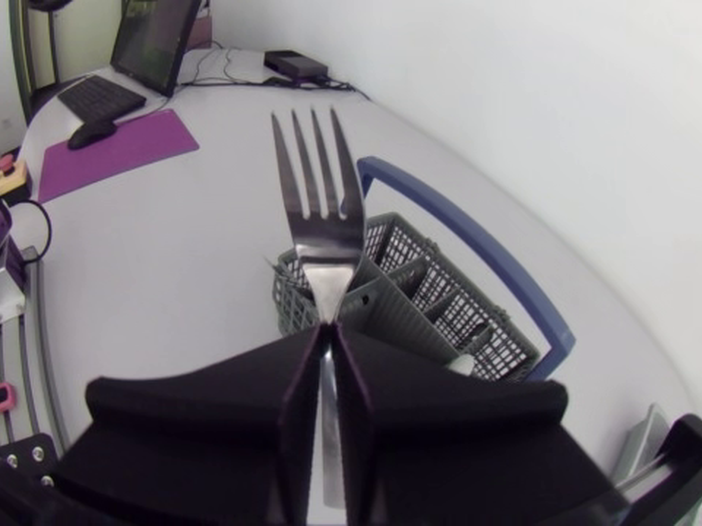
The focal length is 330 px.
Distance, the point at x=85, y=205 to the point at x=404, y=329, in cm? Format: JSON
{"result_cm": 53.1}
Distance, the point at x=512, y=203 to the point at x=187, y=34, in cm? Format: JSON
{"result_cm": 90.0}
Distance, the point at x=538, y=253 to the point at x=108, y=341, in cm? Format: JSON
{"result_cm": 70.7}
Depth estimate for the point at x=538, y=253, please. In cm, please. Format: JSON
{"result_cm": 57.6}
Checking: how far is the point at x=108, y=341 from my camera right now, in cm? Format: JSON
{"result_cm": 30.0}
Please tell me the depth of the point at x=512, y=203 as seen from the camera. In cm, please. Format: JSON
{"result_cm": 67.8}
From the camera, how far is the point at x=404, y=329, in cm? Format: JSON
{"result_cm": 31.2}
